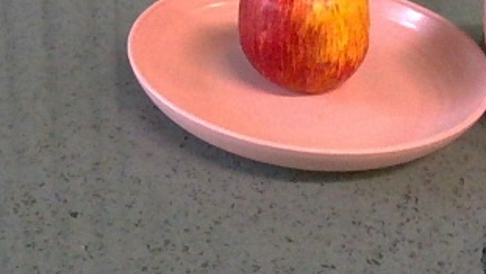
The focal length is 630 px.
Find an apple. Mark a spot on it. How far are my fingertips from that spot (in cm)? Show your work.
Where the fingertips would meet: at (219, 198), depth ≈ 10.2 cm
Apple: at (305, 7), depth ≈ 30.5 cm
Ahead = object depth − fingertip depth = 30.5 − 10.2 = 20.3 cm
Right of the fingertips ≈ 6.0 cm
Down from the fingertips ≈ -5.0 cm
Distance = √(ahead² + right² + down²) = √(20.3² + 6.0² + (-5.0)²) = 21.8 cm
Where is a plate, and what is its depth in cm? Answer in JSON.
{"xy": [419, 90], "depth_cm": 34.4}
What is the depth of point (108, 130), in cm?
31.8
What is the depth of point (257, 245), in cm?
25.1
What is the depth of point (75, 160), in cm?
29.7
